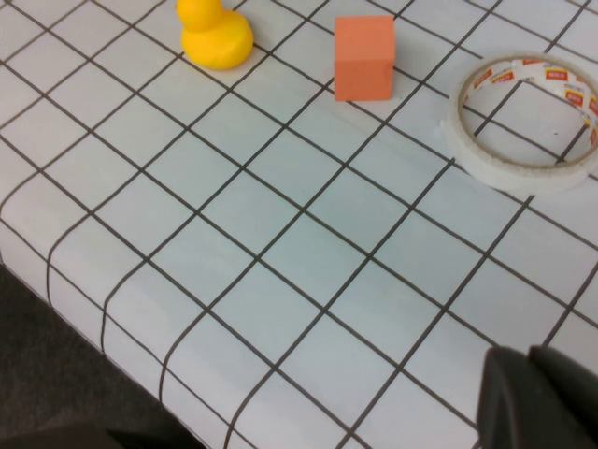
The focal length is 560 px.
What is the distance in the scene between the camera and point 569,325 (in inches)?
11.35

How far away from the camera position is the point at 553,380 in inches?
3.78

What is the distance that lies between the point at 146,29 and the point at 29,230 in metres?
0.17

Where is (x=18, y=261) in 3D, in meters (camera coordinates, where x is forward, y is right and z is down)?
(0.340, -0.163, 0.018)

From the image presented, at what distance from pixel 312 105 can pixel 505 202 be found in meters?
0.13

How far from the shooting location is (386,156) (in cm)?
34.2

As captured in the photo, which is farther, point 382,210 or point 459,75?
point 459,75

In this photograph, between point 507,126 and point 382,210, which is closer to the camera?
point 382,210

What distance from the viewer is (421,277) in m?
0.30

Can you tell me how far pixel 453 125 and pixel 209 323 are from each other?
0.588 ft

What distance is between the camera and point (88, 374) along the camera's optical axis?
98.7cm

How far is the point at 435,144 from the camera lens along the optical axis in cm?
34.4

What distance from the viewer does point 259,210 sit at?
329mm

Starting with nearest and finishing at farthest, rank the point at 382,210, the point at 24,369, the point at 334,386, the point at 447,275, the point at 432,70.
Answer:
the point at 334,386 → the point at 447,275 → the point at 382,210 → the point at 432,70 → the point at 24,369

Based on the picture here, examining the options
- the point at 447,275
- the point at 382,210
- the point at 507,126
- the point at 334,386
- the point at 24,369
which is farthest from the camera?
the point at 24,369

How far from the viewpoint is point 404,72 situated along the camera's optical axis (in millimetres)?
371

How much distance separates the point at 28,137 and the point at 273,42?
0.565 ft

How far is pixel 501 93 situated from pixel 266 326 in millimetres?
209

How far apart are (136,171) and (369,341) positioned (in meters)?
0.17

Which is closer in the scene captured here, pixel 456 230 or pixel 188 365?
pixel 188 365

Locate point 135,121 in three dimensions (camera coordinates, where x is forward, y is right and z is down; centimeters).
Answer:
(36.5, -10.0, -7.1)

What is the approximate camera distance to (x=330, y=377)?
0.28m

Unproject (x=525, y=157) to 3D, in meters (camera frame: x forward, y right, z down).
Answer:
(0.336, 0.138, -0.043)
